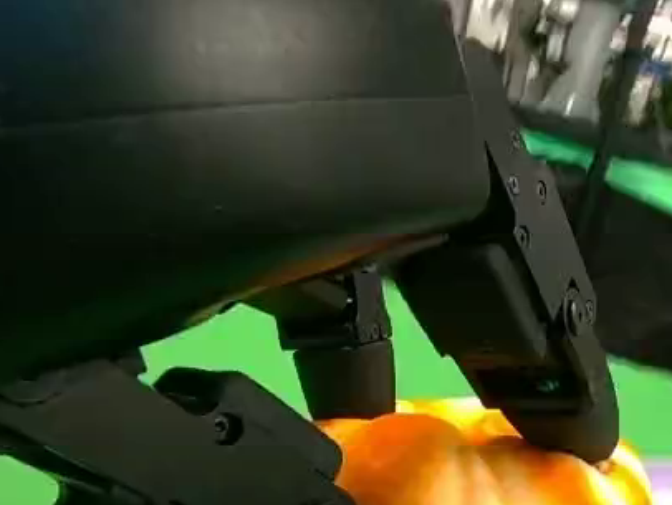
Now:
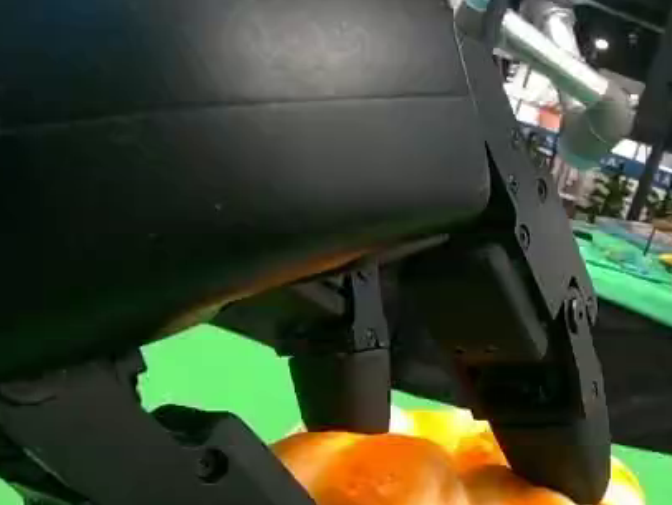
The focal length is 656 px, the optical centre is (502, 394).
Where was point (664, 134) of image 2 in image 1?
out of view
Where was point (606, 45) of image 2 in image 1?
out of view
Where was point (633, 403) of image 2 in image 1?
out of view
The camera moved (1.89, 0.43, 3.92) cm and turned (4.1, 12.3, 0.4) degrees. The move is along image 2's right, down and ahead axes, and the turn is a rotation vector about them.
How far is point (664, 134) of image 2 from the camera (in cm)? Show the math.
In image 1: out of view, so can't triangulate
Depth by eye ≈ 248.2 cm
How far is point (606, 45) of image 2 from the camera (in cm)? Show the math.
In image 1: out of view, so can't triangulate
Depth by eye ≈ 454.3 cm
